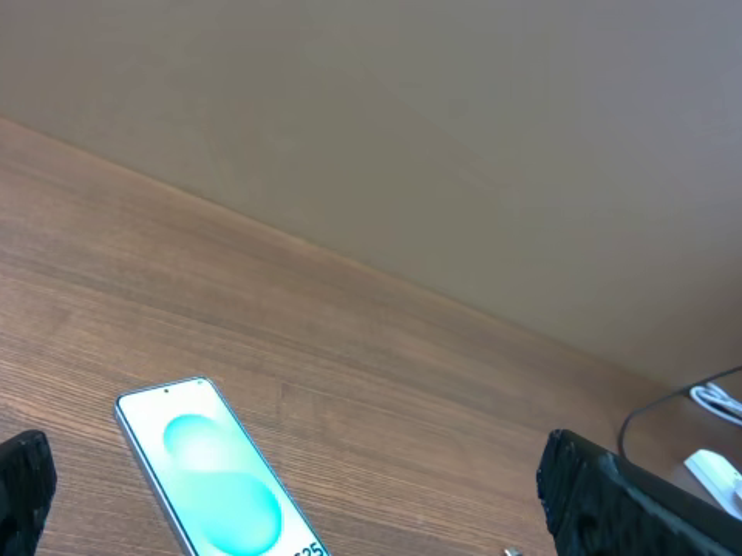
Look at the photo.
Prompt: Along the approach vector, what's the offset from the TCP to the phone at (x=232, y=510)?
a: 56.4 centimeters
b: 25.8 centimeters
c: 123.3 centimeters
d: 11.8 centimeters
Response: d

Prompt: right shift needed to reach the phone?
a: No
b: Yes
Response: a

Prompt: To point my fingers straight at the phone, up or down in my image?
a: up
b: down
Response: b

